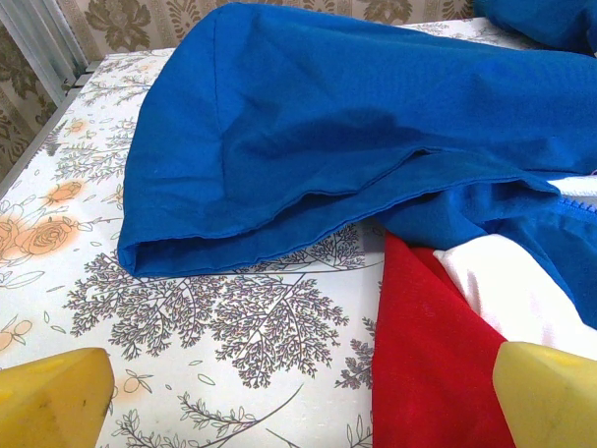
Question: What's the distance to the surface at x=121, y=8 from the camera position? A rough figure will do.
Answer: 39 centimetres

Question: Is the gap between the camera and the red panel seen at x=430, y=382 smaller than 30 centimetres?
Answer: yep

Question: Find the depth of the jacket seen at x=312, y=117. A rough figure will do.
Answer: 22 centimetres

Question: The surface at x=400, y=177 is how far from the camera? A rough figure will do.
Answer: 19 centimetres

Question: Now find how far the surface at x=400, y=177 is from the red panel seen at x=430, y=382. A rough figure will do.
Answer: 9 centimetres

